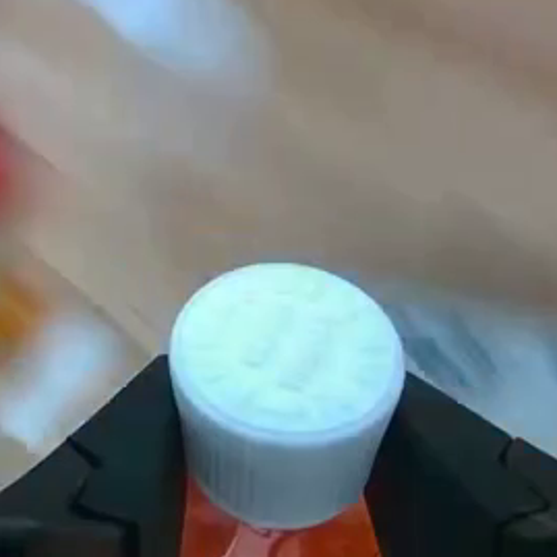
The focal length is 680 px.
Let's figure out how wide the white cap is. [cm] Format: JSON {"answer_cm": 2.7}
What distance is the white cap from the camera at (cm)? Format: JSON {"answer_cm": 8.5}
